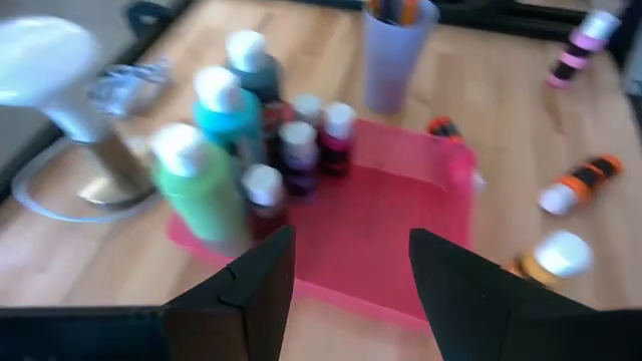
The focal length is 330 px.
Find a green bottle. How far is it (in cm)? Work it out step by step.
Position in the image: (193, 168)
Endpoints: (175, 211), (231, 168)
Size in the image = sqrt((231 - 175)^2 + (211 - 168)^2) = 71 px
Physical size ≈ 4.9 cm
Distance from the camera = focal length * physical size / size in the image = 330 * 4.9 / 71 = 22.8 cm
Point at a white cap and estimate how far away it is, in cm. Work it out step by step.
Position in the image: (563, 254)
Endpoints: (548, 271), (580, 239)
Size in the image = sqrt((580 - 548)^2 + (271 - 239)^2) = 45 px
Physical size ≈ 3.2 cm
Distance from the camera = focal length * physical size / size in the image = 330 * 3.2 / 45 = 23.5 cm
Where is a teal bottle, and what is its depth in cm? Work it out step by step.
Position in the image: (226, 105)
Endpoints: (223, 67), (231, 154)
Size in the image = sqrt((231 - 223)^2 + (154 - 67)^2) = 87 px
Physical size ≈ 6.7 cm
Distance from the camera = focal length * physical size / size in the image = 330 * 6.7 / 87 = 25.4 cm
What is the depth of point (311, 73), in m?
0.49
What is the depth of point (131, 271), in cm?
32.4
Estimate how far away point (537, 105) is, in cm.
45.5
